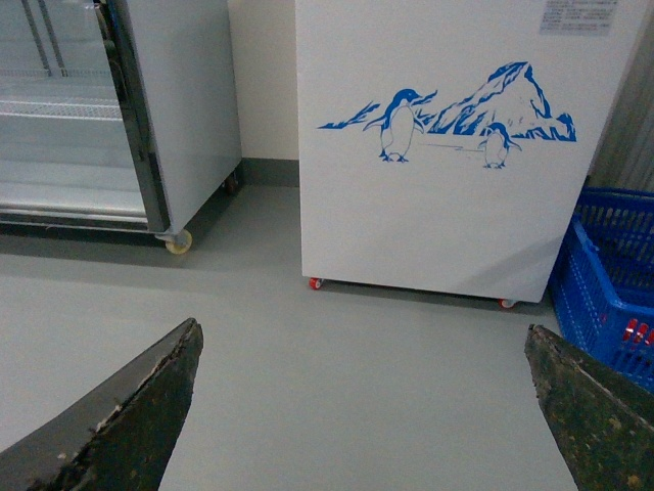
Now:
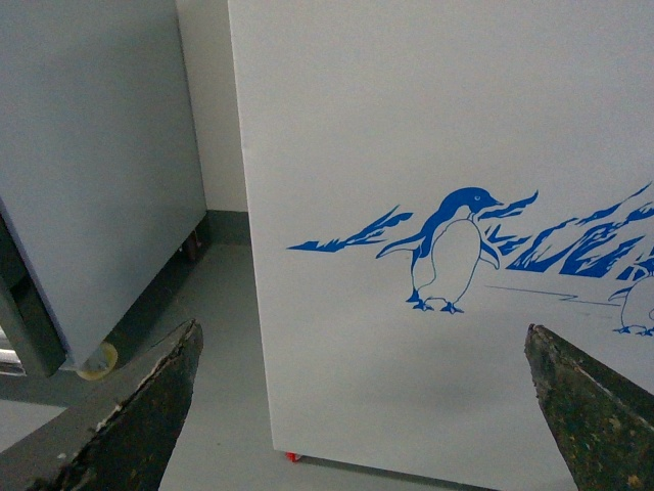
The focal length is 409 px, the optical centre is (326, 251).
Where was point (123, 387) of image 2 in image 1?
on the gripper
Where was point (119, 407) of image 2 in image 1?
on the gripper
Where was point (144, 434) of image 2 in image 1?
on the gripper
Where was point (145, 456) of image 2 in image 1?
on the gripper
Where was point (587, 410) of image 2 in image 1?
on the gripper
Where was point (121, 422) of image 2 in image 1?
on the gripper
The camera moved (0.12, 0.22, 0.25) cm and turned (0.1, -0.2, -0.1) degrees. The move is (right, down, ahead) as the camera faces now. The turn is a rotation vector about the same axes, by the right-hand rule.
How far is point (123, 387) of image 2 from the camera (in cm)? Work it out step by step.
Same point in image 1: it moves with the camera, so can't triangulate
Depth ≈ 7.3 cm
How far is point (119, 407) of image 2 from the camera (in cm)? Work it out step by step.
Same point in image 1: it moves with the camera, so can't triangulate
Depth ≈ 6.8 cm
